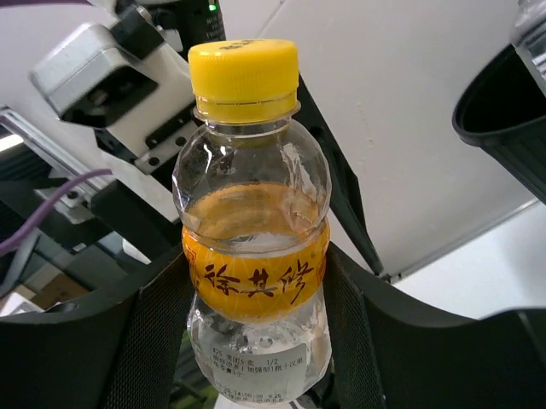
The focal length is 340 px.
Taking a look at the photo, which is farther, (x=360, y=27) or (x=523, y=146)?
(x=360, y=27)

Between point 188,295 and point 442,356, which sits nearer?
point 442,356

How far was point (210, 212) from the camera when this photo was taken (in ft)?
0.326

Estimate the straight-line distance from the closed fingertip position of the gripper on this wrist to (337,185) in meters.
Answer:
0.060

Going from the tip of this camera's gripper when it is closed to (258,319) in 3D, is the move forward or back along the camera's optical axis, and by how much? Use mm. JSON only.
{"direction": "back", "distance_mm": 39}

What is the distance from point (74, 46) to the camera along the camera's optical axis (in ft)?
0.463

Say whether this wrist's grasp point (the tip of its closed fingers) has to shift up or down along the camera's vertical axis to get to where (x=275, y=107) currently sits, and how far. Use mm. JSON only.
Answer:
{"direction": "up", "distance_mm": 45}

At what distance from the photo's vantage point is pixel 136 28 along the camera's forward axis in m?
0.148

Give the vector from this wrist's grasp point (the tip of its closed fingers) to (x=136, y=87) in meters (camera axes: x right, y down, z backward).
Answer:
(-0.063, -0.078, -0.018)

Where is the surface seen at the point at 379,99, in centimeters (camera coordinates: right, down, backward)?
(19.7, -20.5, -61.8)

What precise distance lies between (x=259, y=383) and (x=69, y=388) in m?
0.075

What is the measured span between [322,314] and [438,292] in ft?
1.860

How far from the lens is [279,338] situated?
11.7cm

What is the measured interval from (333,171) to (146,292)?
12.3 centimetres

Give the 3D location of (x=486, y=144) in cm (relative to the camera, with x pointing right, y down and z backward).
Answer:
(21.2, -6.5, -32.9)

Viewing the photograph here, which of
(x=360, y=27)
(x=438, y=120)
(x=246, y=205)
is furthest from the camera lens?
(x=438, y=120)

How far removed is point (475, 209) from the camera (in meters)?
0.689

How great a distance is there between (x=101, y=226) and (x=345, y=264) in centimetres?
84.9

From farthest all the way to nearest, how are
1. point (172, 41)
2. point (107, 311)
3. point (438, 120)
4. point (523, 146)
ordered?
point (438, 120), point (523, 146), point (172, 41), point (107, 311)

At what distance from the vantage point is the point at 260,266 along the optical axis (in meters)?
0.100

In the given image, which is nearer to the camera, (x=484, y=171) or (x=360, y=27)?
(x=360, y=27)

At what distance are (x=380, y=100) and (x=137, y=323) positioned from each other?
629mm

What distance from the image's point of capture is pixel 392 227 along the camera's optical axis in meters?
0.757

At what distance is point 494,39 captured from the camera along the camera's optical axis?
530 mm

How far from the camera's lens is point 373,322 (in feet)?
0.230

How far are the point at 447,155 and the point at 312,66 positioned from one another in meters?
0.311

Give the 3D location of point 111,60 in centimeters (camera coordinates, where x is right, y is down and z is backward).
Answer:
(-6.9, -6.4, -14.1)
